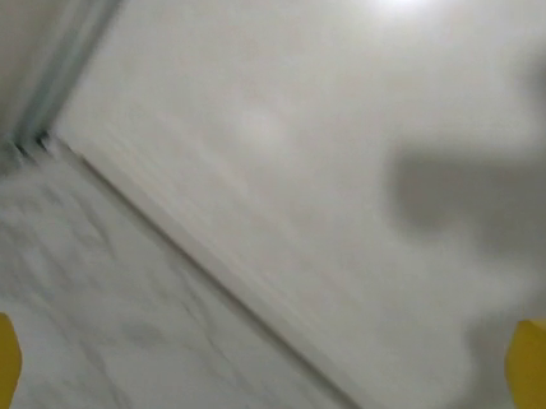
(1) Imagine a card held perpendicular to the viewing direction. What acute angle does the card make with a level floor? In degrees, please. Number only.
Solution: 62
